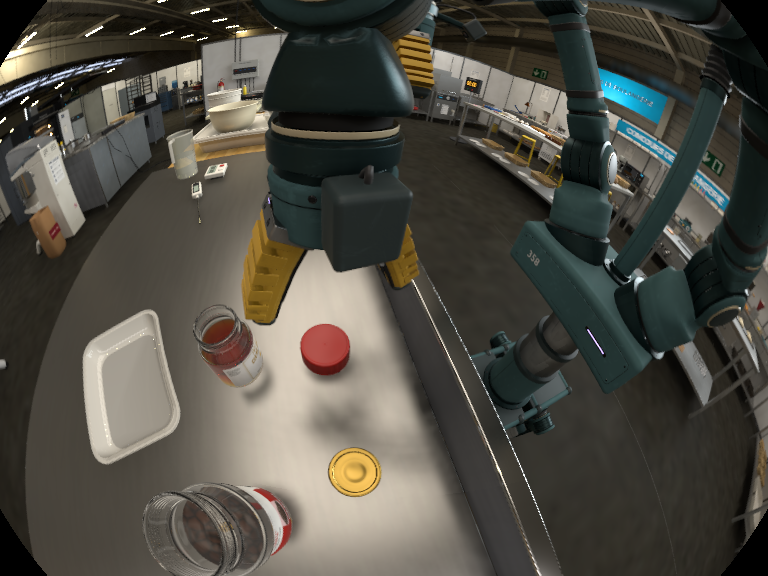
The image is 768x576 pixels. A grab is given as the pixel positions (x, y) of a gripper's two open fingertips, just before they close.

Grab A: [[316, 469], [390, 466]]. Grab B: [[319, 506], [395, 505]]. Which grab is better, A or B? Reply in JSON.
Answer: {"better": "A", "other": "misses"}

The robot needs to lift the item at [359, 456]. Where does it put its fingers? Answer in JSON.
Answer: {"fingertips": [[325, 452], [383, 491]]}

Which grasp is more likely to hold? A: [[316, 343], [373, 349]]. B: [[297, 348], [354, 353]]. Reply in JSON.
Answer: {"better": "B", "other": "finger_hits_object"}

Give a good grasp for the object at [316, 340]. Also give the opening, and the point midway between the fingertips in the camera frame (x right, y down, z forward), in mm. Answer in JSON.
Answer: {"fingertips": [[294, 354], [357, 349]], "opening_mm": 85, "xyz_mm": [-77, 85, 340]}

